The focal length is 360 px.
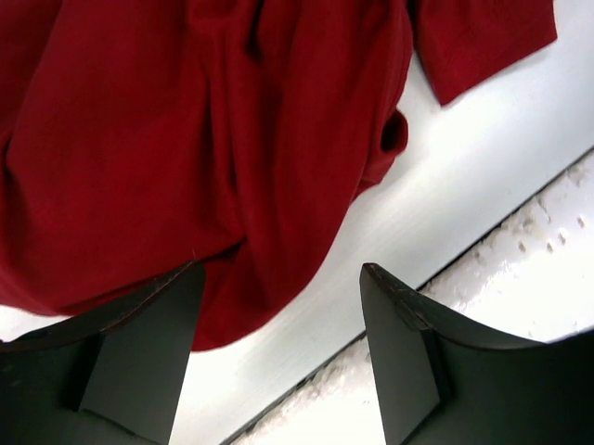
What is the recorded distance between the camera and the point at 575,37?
239 mm

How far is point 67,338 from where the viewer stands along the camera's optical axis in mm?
71

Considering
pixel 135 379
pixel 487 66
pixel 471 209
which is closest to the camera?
pixel 135 379

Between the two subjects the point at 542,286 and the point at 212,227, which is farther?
the point at 542,286

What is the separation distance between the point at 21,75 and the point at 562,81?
323 millimetres

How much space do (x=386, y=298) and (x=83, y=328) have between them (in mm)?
78

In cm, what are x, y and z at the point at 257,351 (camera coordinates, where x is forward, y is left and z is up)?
(23.6, 2.3, -8.0)

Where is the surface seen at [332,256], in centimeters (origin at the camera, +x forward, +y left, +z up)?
(23.5, -2.5, -1.8)

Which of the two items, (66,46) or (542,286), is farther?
(542,286)

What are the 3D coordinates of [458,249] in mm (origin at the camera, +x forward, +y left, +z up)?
(244, -111, -15)

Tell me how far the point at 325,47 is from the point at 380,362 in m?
0.129

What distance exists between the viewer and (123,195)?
0.524ft

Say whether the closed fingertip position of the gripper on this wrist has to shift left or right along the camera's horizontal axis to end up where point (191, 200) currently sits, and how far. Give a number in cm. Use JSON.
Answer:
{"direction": "left", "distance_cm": 4.1}

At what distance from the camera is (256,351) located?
23.6 centimetres

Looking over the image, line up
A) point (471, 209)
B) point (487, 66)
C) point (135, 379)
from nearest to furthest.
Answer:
point (135, 379), point (487, 66), point (471, 209)

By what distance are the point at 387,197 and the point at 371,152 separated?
0.245ft

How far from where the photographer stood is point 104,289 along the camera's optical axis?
16.0 cm

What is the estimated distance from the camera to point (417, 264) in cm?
24.2

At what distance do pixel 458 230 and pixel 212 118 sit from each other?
17.5 cm

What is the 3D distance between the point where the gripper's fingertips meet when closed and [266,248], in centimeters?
2.2

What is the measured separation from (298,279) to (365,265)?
4.0 cm

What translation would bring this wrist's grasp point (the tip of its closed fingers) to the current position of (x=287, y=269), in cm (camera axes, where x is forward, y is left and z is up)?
(2.2, -0.3, -0.2)

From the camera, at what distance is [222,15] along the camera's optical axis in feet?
0.540

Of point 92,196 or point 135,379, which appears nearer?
point 135,379

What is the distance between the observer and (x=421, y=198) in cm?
23.8

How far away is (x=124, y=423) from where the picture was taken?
0.083 m

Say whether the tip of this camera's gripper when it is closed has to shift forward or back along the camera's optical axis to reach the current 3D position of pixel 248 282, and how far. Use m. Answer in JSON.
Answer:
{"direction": "forward", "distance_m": 0.027}
